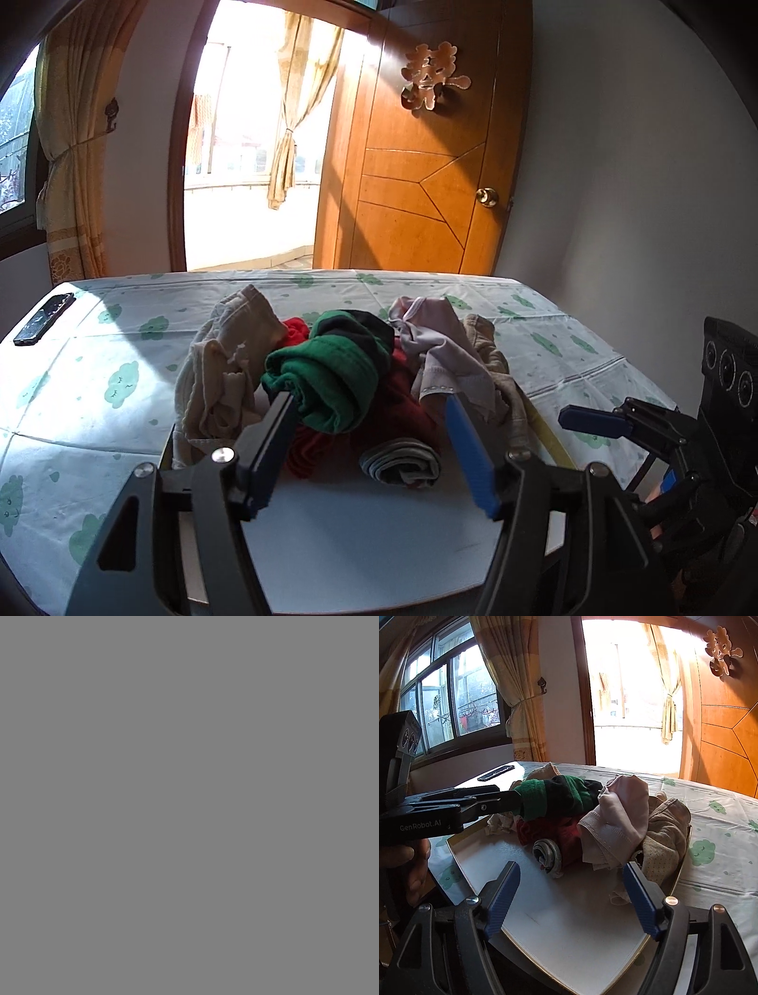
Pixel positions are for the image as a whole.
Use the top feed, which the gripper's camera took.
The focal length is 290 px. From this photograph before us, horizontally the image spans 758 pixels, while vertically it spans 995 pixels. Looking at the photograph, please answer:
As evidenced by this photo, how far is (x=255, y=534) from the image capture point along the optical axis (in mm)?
133

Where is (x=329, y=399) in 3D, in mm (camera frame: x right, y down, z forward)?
(-21, 41, 149)

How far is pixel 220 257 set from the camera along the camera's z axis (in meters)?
2.441

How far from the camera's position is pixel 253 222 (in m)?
2.544

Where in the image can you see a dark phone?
(45, 320)

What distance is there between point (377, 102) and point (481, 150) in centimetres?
52.9

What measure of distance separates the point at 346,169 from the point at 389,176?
0.899 ft

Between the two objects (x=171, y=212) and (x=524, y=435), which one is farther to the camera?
(x=171, y=212)

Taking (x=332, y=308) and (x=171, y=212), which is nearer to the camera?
(x=332, y=308)

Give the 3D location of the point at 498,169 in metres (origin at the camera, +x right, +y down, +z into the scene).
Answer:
(0.414, -0.489, 0.765)

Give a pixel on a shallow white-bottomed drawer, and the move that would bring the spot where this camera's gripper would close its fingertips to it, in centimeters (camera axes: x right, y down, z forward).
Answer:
(370, 536), offset (0.1, 10.1, 1.8)

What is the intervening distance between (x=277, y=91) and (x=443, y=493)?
9.909ft

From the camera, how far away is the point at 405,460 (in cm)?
16.5

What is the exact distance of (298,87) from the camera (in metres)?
2.005

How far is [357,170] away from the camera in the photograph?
117.3 centimetres

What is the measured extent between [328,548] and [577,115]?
1.067 metres

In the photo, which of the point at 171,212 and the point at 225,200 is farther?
the point at 225,200

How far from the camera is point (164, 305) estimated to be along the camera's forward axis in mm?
347

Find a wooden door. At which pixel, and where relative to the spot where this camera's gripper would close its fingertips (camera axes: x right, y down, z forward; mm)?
[426, 190], offset (212, -519, 837)

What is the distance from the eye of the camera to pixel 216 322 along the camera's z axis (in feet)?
0.662
